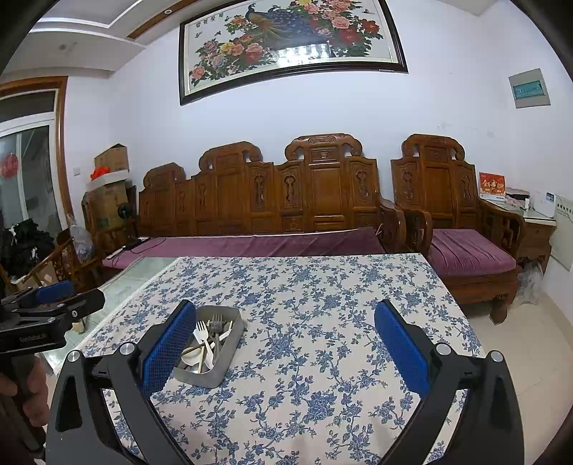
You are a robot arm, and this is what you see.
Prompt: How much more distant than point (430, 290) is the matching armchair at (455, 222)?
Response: approximately 66 centimetres

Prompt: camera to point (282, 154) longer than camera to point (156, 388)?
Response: yes

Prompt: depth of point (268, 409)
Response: approximately 30 centimetres

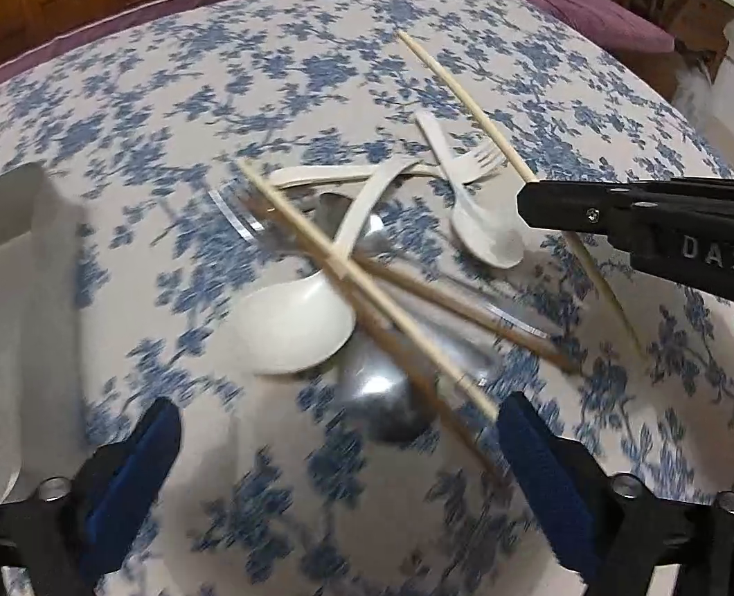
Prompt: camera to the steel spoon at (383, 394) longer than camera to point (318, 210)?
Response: no

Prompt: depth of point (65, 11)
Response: approximately 74 centimetres

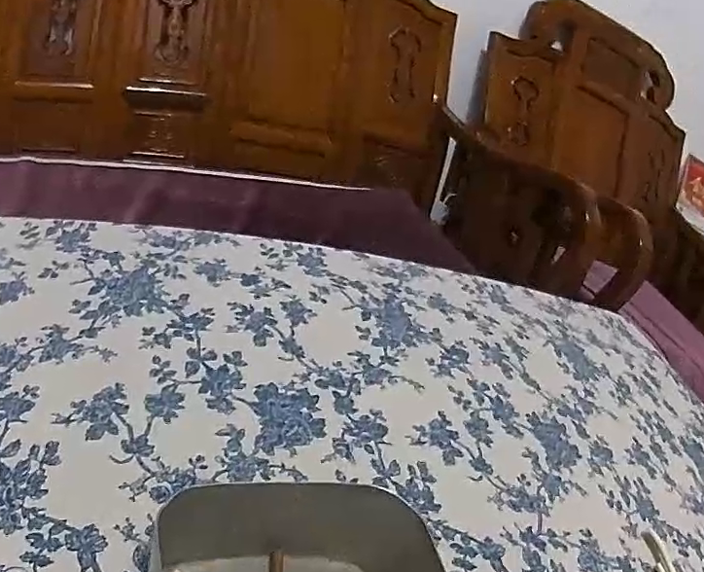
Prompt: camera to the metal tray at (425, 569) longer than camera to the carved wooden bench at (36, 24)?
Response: no

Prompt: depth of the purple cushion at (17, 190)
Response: approximately 86 centimetres

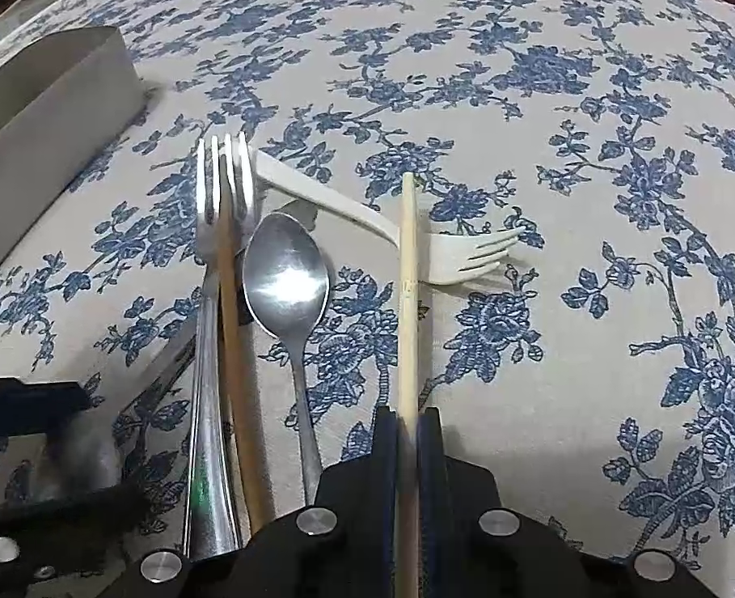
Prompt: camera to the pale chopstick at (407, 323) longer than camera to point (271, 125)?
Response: no

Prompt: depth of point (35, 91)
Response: approximately 29 centimetres

